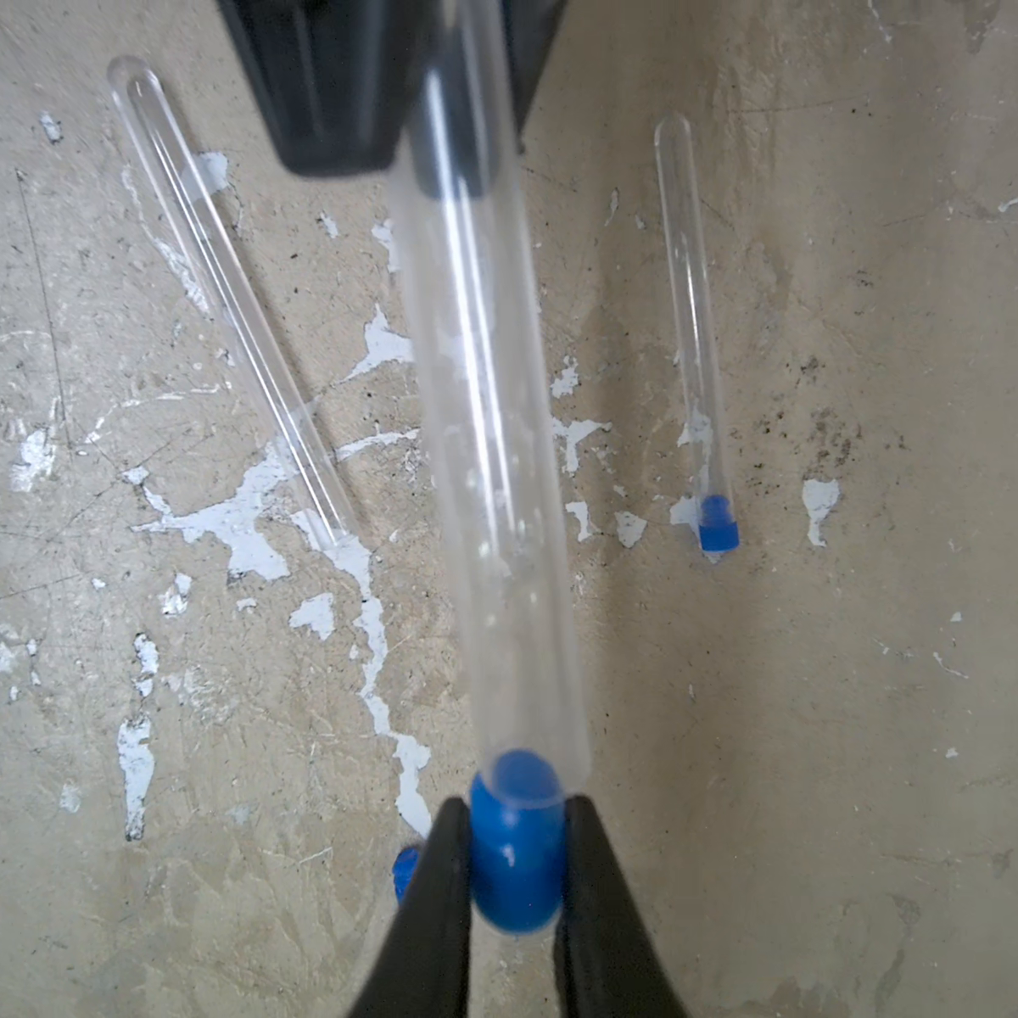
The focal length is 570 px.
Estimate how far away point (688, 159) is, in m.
0.229
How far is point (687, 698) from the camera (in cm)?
25.8
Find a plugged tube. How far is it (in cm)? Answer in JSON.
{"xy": [690, 308], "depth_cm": 23.7}
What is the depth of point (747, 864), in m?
0.279
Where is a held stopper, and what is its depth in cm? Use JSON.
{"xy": [514, 872], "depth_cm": 7.9}
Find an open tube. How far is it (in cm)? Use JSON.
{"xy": [227, 292], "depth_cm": 19.0}
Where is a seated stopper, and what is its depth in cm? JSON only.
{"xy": [718, 525], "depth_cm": 23.7}
